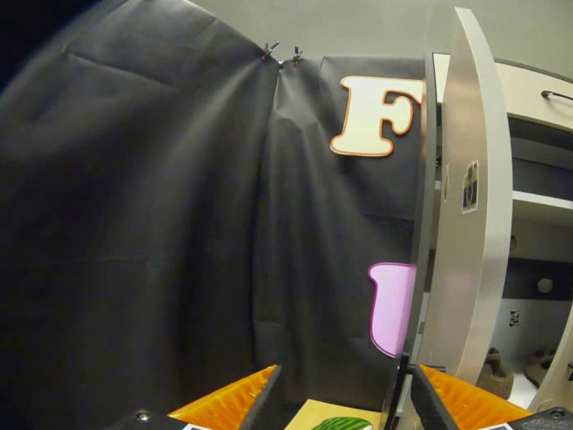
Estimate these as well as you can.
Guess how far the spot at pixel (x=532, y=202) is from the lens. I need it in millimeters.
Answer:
285 millimeters.
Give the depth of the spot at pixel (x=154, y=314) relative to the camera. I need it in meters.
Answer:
0.457 meters.
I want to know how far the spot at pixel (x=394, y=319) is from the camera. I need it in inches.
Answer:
24.9 inches.
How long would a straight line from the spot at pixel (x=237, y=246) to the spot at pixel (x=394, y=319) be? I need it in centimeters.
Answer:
48.0 centimeters.
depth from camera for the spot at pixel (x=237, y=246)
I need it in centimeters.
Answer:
69.6 centimeters.
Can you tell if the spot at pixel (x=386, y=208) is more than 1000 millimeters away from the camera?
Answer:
No.
